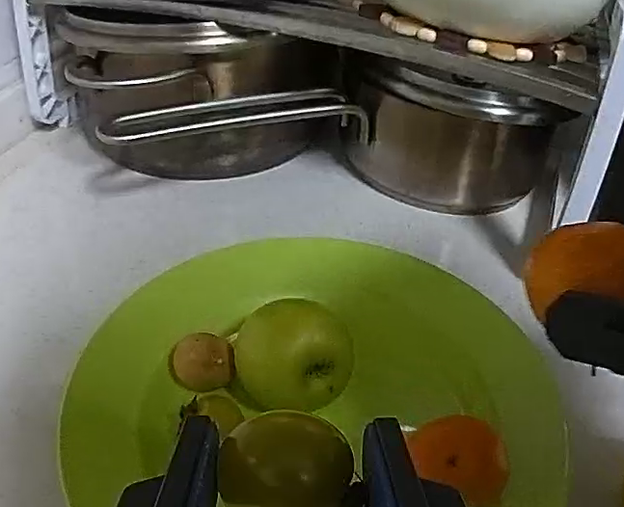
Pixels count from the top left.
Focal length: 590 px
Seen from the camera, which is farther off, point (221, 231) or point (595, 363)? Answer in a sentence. Point (221, 231) is farther.
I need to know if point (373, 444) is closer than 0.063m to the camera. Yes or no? no
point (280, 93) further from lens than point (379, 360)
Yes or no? yes
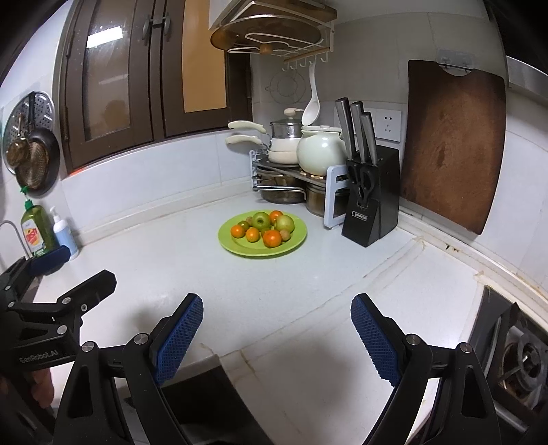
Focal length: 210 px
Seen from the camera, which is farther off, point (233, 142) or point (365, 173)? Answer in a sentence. Point (233, 142) is farther.
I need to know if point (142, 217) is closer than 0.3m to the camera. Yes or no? no
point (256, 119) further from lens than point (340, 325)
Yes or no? yes
